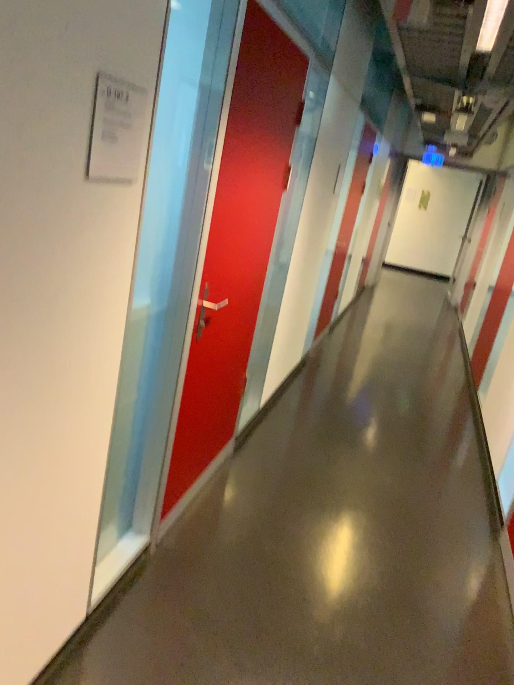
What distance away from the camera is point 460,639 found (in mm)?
2240

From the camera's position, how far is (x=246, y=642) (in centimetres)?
200

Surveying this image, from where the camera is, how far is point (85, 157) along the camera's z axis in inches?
47.8

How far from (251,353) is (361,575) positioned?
51.4 inches

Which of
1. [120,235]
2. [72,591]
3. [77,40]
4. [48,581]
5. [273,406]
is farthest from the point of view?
[273,406]

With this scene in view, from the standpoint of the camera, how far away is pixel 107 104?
1229mm

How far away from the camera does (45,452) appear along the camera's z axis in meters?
1.38

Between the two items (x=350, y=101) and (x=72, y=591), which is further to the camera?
(x=350, y=101)

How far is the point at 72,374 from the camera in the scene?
1.41m

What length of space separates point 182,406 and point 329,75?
2.37 m

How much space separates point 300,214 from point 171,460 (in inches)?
67.8

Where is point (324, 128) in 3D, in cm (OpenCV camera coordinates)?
(42, -129, 356)

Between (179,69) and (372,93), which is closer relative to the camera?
(179,69)

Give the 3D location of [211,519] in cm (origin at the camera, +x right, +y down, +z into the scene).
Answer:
(-21, 86, 267)

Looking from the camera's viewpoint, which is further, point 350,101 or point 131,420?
point 350,101

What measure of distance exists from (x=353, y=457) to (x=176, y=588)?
1.65 metres

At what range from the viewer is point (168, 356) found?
2.11m

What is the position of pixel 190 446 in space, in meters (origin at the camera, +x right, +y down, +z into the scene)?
(-0.29, 0.50, 2.55)

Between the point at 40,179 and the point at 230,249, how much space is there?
1282mm

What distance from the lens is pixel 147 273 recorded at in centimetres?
190

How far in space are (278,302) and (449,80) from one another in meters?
1.81

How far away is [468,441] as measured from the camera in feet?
13.3

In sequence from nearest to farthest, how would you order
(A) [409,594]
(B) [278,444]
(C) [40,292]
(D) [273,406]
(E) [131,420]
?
(C) [40,292], (E) [131,420], (A) [409,594], (B) [278,444], (D) [273,406]
